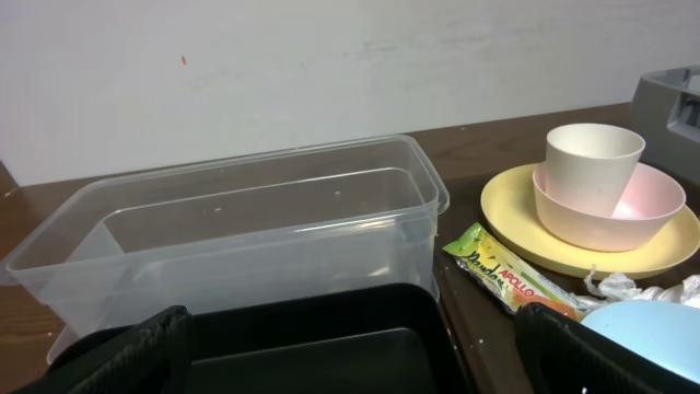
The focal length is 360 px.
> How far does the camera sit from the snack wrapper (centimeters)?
30.2
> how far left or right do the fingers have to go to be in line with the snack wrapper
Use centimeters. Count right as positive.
13.1
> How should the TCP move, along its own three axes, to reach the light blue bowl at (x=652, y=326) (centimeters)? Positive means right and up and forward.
(18.7, -9.6, 9.0)
